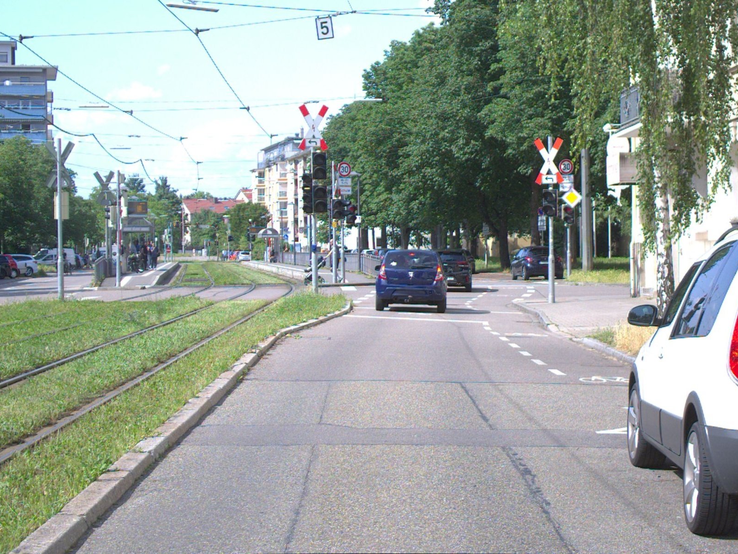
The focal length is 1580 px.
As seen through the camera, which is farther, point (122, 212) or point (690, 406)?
point (122, 212)

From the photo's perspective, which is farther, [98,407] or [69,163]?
[69,163]

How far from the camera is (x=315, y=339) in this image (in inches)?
999

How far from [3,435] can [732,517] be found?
20.9ft

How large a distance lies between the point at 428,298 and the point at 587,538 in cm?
2924

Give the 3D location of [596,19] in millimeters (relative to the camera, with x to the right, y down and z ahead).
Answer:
(3149, -3538, 21824)

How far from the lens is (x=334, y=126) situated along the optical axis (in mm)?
42358

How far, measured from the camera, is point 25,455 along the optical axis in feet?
34.9

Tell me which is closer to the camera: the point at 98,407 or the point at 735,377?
the point at 735,377

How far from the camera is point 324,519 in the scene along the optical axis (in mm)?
8802

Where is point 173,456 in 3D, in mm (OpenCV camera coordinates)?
(-1395, 1272, 11290)

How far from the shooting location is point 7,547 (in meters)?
7.82

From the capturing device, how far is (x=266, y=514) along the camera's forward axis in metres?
8.96

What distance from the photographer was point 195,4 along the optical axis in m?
45.6

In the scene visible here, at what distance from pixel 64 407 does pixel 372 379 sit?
14.6 ft

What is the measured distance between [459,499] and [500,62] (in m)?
64.0

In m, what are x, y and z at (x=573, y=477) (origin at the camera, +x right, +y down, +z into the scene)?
(1.37, 1.33, 10.58)

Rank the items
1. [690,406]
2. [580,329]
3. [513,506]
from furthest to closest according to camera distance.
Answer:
[580,329]
[513,506]
[690,406]

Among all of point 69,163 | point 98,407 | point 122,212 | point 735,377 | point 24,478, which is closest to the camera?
point 735,377

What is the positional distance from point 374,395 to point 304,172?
27.2 meters

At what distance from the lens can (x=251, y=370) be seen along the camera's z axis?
18297mm

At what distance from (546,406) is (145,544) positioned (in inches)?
305

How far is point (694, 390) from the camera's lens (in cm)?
807
